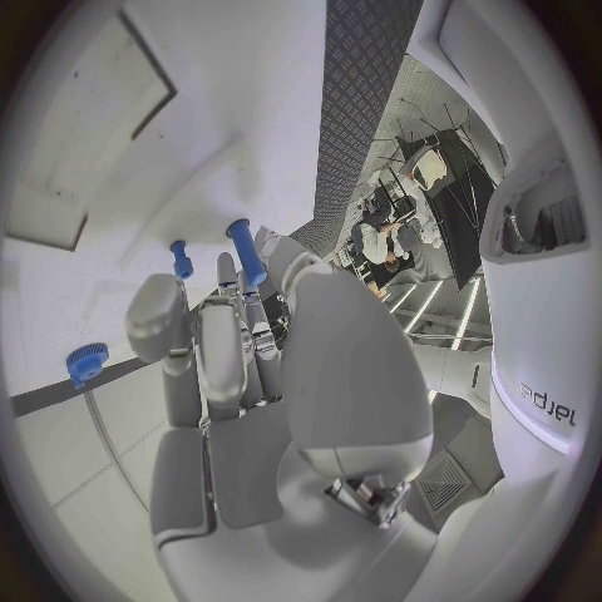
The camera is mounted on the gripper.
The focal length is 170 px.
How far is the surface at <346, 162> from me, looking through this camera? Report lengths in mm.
149 millimeters
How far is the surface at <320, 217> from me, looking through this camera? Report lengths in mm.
244 millimeters
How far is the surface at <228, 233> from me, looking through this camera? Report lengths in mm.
132 millimeters
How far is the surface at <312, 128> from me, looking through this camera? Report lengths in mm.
92 millimeters
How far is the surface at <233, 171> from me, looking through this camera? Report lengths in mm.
85 millimeters
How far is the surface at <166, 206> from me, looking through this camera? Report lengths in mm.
70 millimeters
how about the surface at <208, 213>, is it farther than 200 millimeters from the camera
no
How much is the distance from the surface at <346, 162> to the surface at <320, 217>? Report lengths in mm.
97 millimeters
